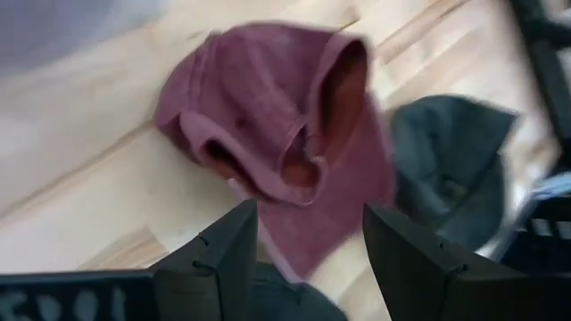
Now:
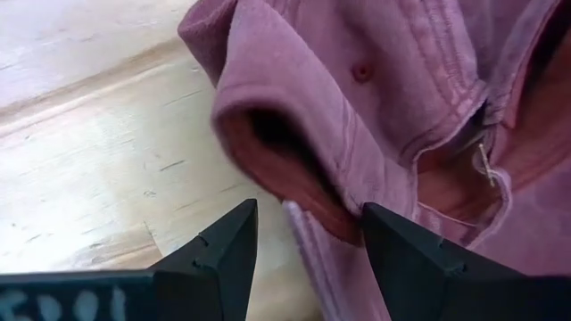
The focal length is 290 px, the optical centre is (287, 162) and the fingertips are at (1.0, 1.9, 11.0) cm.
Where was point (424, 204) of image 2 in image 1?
[286, 183]
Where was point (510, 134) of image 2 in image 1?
[320, 138]
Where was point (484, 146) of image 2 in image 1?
[307, 148]
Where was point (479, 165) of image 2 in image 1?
[308, 158]
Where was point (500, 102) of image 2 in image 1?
[311, 124]
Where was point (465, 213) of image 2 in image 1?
[307, 184]
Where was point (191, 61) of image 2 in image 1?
[154, 131]
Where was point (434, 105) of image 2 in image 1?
[276, 138]
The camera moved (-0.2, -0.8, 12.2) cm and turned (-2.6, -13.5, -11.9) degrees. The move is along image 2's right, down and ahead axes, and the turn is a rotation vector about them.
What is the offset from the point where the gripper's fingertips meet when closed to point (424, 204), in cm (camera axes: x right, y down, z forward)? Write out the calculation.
In image 1: (286, 183)
Lens distortion: small
Corrected for the turn = (286, 183) rotated by (2.6, 13.5, 11.9) degrees = (352, 177)
Disparity in x = 352 - 424 = -72 px
Pixels from centre = 352 - 287 = 65 px
Depth = (focal length * move right - pixels from centre * move ahead) / disparity = (290 * (-0.2) - 65 * 12.2) / (-72) = (-58 - 793) / (-72) = -851 / (-72) = 11.8 cm
Right of the camera = (x - centre x) * depth / focal length = (424 - 287) * 11.8 / 290 = 5.6 cm
Down from the camera = (y - centre y) * depth / focal length = (204 - 162) * 11.8 / 290 = 1.7 cm
Offset = (right, down, depth) - fingertips = (5.6, 1.7, 11.8) - (1.0, 1.9, 11.0) = (4.6, -0.2, 0.8) cm
Would the fingertips close on that exact spot? maybe
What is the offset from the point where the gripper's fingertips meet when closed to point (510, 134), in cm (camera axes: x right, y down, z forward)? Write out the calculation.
In image 1: (320, 138)
Lens distortion: small
Corrected for the turn = (320, 138) rotated by (2.6, 13.5, 11.9) degrees = (398, 138)
Disparity in x = 398 - 510 = -112 px
Pixels from centre = 398 - 287 = 111 px
Depth = (focal length * move right - pixels from centre * move ahead) / disparity = (290 * (-0.2) - 111 * 12.2) / (-112) = (-58 - 1354.2) / (-112) = -1412.2 / (-112) = 12.6 cm
Right of the camera = (x - centre x) * depth / focal length = (510 - 287) * 12.6 / 290 = 9.7 cm
Down from the camera = (y - centre y) * depth / focal length = (134 - 162) * 12.6 / 290 = -1.2 cm
Offset = (right, down, depth) - fingertips = (9.7, -1.2, 12.6) - (1.0, 1.9, 11.0) = (8.7, -3.1, 1.6) cm
Would the fingertips close on that exact spot? no
